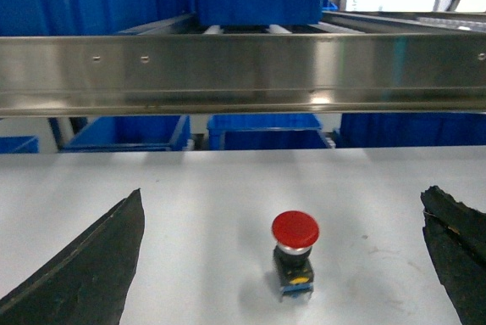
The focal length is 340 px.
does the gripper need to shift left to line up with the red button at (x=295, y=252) No.
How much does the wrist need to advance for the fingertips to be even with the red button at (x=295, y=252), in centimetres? 10.7
